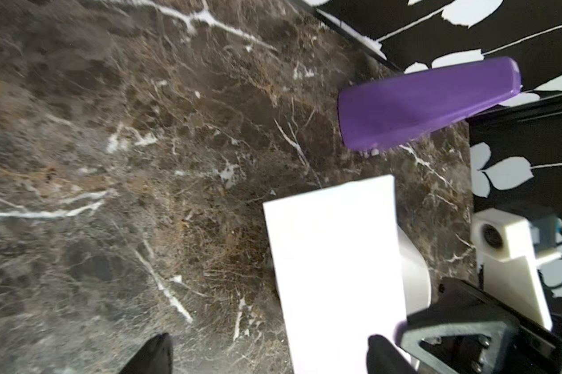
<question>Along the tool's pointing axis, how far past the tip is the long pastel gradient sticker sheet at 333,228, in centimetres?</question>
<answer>10.8</answer>
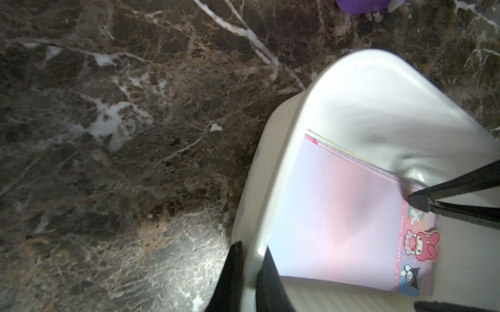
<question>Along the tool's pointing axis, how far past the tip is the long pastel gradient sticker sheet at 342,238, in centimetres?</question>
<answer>4.0</answer>
